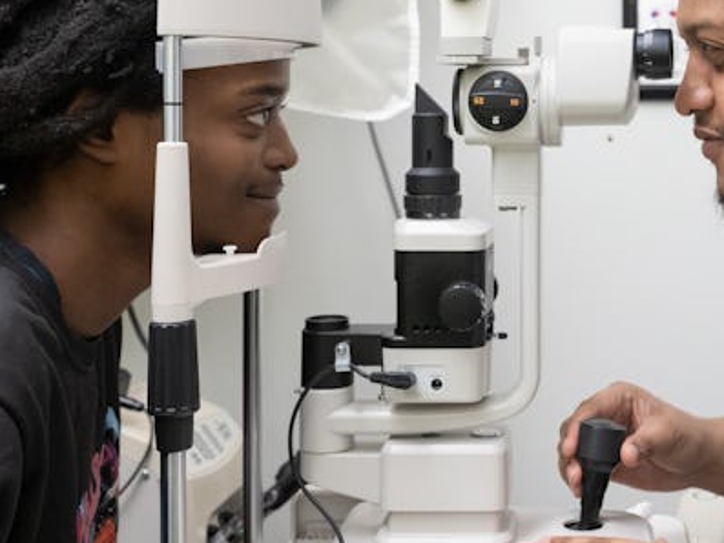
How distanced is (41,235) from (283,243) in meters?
0.18

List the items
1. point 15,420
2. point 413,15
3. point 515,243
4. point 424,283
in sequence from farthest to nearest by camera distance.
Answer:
point 515,243 → point 413,15 → point 424,283 → point 15,420

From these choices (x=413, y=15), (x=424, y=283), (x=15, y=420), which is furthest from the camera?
(x=413, y=15)

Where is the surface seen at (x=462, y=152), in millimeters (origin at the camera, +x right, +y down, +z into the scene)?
(152, -181, 2008)

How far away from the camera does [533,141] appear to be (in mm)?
1135

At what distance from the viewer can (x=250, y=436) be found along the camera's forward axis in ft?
4.03

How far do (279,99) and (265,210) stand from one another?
9 centimetres

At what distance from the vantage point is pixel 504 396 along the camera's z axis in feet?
3.80

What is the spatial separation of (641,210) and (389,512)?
1.02 m

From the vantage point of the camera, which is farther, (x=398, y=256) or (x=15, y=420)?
(x=398, y=256)

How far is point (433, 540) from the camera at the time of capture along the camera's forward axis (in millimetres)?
1098

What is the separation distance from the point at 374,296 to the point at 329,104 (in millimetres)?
407

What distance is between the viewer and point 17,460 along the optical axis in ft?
2.84

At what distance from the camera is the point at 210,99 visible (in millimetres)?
1052

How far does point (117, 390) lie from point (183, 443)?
47 cm

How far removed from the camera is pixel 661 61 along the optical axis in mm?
1095

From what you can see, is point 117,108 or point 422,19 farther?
point 422,19

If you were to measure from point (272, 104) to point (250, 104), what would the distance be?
3 cm

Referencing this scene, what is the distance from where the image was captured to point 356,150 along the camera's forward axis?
202 cm

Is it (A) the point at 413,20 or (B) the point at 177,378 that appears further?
(A) the point at 413,20

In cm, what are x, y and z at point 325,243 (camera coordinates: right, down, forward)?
(-5, -4, 203)

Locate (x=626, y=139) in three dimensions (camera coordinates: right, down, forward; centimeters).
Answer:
(40, -20, 200)

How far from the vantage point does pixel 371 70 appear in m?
1.71
